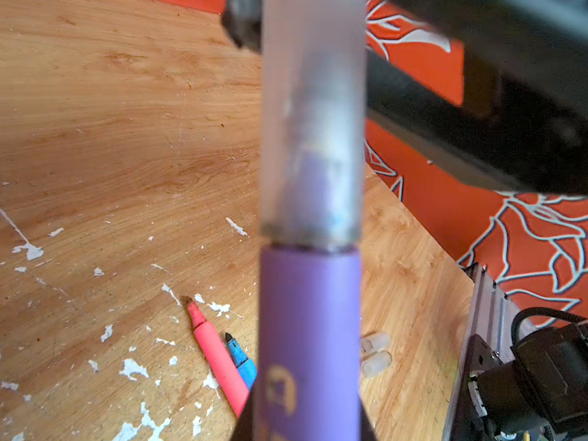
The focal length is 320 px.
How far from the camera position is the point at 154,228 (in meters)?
0.302

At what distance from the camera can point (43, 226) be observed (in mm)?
249

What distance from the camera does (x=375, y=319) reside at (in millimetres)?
402

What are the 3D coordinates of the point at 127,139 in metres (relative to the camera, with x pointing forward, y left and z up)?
(0.339, 0.175, 0.081)

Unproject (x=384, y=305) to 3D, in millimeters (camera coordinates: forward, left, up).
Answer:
(424, -115, -99)

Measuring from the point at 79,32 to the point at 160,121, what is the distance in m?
0.151

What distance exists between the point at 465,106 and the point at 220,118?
414 mm

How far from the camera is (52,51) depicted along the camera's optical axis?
0.347 meters

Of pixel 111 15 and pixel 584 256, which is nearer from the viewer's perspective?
pixel 111 15

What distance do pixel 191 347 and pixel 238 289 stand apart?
0.067 m

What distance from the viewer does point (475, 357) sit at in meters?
0.461

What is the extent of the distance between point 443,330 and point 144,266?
0.397m

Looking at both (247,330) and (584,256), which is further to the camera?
(584,256)

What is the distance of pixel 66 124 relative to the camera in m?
0.307

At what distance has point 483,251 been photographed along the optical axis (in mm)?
664

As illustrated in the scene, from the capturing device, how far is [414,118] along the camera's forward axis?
0.070m

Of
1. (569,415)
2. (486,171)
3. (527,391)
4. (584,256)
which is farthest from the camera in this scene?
(584,256)

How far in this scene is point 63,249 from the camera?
24.8cm

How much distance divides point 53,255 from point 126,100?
20.0 cm

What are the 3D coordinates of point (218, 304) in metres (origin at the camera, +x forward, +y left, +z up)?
(0.297, 0.067, -0.068)

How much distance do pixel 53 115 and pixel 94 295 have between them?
17.8 centimetres

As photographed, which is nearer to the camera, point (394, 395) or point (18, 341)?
point (18, 341)

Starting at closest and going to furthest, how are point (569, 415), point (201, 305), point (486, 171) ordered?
point (486, 171) → point (201, 305) → point (569, 415)
